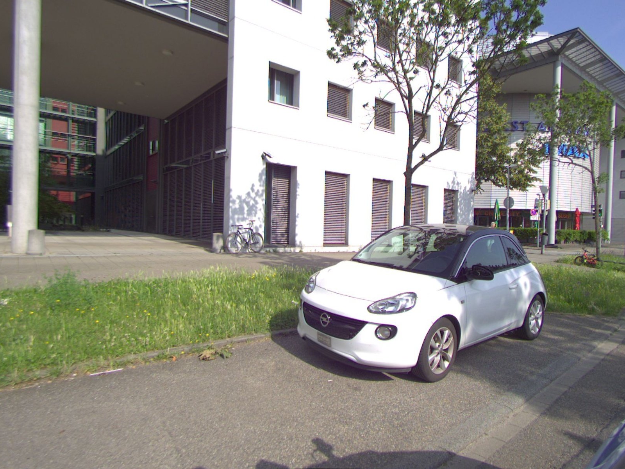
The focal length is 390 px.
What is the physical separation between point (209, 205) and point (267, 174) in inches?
182

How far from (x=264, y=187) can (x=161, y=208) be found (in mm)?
12052

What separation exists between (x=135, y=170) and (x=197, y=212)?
13135 mm

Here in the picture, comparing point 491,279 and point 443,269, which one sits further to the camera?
point 491,279

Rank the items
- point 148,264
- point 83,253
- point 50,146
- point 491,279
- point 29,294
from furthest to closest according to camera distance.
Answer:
point 50,146, point 83,253, point 148,264, point 29,294, point 491,279

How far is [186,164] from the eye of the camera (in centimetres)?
2065

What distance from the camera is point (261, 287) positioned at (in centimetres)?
652

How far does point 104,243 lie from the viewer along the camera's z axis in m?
15.0

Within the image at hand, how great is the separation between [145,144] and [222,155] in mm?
17104

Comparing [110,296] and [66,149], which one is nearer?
[110,296]

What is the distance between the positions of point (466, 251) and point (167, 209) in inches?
860

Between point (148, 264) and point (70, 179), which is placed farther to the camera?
point (70, 179)

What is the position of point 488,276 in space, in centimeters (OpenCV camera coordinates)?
(184, 42, 402)

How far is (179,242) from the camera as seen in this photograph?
677 inches

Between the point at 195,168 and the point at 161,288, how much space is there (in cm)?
1517

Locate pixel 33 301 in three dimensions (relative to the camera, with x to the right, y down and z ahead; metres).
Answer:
(-3.58, 0.82, 5.07)

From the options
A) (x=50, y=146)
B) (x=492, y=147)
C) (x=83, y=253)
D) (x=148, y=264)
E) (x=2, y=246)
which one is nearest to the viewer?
(x=148, y=264)

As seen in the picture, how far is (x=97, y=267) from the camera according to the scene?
8.58 metres

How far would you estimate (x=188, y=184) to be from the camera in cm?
2090

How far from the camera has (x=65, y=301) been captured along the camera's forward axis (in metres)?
4.80

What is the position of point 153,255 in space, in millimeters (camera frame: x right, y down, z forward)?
(-4430, 572, 10923)

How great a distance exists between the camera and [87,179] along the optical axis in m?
40.5

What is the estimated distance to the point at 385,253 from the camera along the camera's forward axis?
15.3 ft
